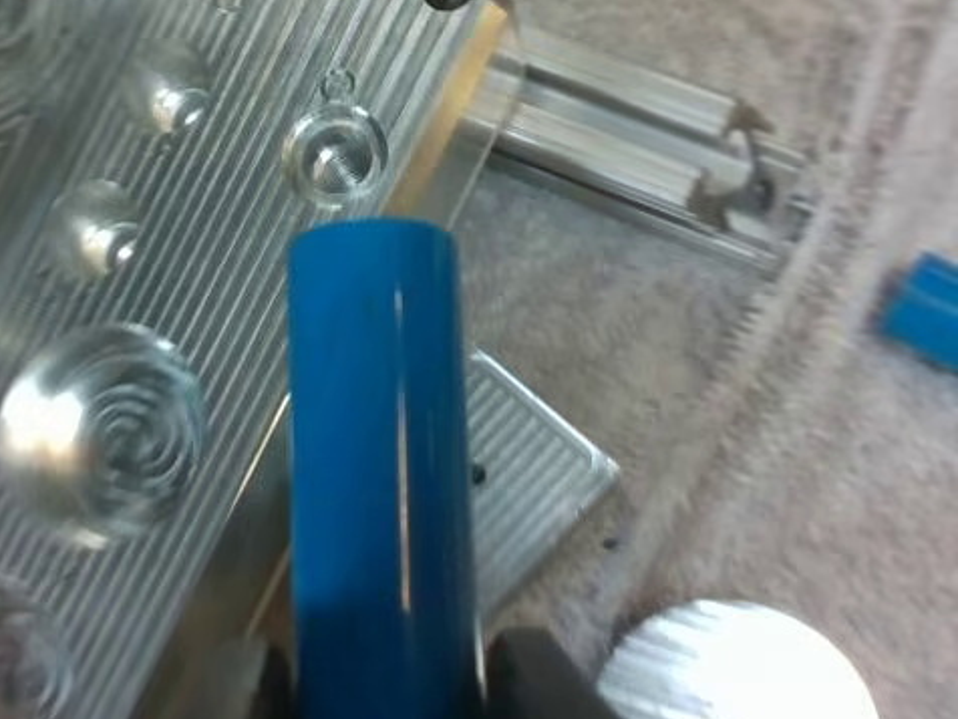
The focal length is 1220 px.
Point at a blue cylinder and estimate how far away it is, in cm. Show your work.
Pixel: (379, 452)
Edges: (290, 522), (469, 512)
Size in pixels = √((469 - 290)² + (522 - 512)²) = 179 px
Actual size ≈ 1.4 cm
Distance = focal length · actual size / size in pixels = 1220 · 1.4 / 179 = 9.5 cm
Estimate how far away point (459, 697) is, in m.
0.089
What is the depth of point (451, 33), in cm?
21.9
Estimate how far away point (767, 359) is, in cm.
25.3
